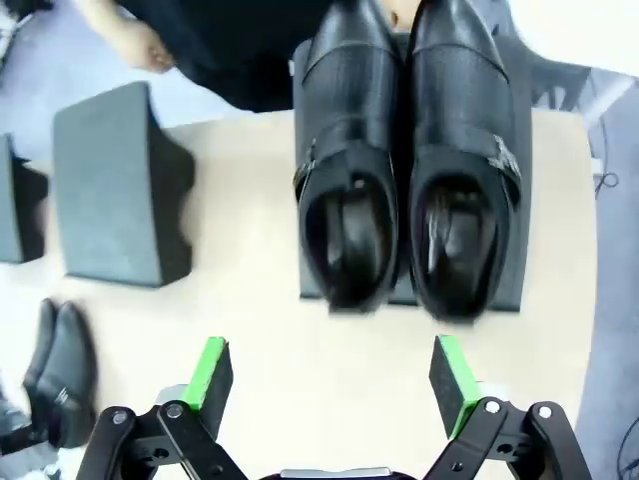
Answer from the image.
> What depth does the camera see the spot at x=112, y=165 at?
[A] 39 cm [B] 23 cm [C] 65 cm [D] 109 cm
A
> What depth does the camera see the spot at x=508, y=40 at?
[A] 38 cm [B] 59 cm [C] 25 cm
C
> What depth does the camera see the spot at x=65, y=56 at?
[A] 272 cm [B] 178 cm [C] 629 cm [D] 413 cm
B
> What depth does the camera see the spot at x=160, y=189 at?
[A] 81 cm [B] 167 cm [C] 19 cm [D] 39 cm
D
